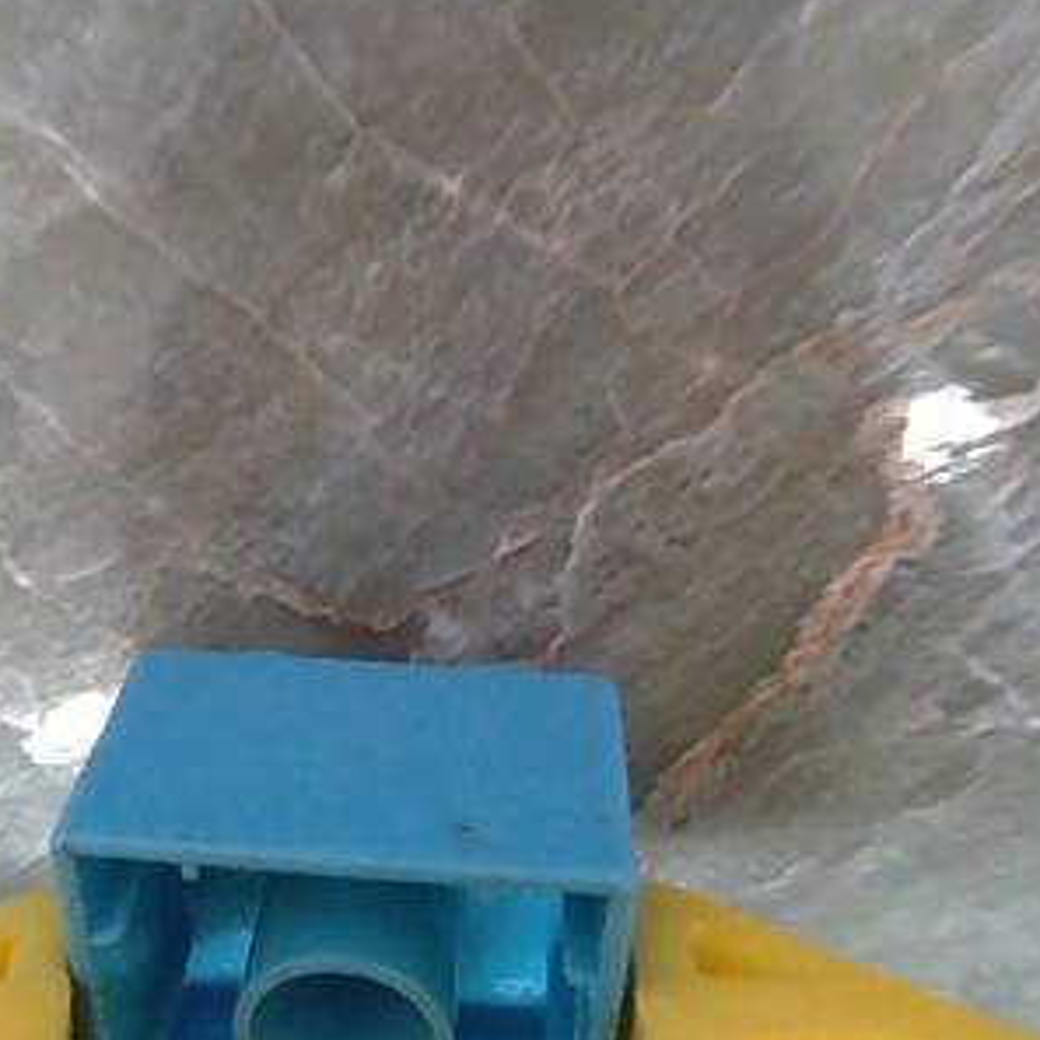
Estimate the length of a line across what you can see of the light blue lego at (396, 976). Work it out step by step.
True size ~ 3.1 cm
Opposite edges: (78, 976), (625, 976)
Apparent size = 625 - 78 = 547 px
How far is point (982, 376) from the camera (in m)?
0.088
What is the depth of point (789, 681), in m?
0.099
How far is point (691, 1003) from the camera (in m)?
0.074
